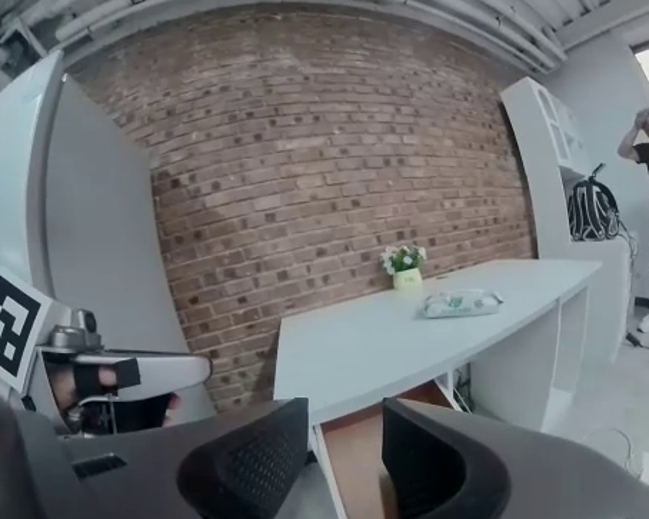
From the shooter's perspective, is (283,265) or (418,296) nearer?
(418,296)

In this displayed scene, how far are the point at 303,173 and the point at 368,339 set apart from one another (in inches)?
27.80

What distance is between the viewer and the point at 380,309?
25.75 inches

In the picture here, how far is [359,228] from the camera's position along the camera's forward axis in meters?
0.92

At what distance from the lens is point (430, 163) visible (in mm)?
1004

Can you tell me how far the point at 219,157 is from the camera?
81.5cm

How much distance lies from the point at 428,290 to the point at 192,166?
3.408 ft

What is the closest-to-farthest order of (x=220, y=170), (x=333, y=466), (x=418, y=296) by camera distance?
(x=333, y=466)
(x=418, y=296)
(x=220, y=170)

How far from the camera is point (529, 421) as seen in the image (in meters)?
0.50

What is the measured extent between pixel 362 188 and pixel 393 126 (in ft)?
1.29

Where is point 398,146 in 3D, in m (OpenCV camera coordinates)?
(0.343, -0.558, 0.970)

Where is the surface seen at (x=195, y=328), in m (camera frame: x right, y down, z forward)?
(-0.519, 0.257, 0.773)

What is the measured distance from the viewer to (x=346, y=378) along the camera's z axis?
32.1 cm

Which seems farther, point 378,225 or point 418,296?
point 378,225

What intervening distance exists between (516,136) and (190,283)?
2092mm

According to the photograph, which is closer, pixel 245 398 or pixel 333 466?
pixel 333 466

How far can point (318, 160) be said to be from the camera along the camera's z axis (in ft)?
2.93

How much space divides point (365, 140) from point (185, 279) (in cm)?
95.9

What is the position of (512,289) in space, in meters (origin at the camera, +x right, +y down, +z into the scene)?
(0.551, 0.073, 0.495)

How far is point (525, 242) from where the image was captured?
114.8 cm

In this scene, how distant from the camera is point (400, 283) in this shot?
0.85m

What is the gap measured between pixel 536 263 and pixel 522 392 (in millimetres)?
566

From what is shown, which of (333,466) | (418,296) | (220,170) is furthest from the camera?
(220,170)
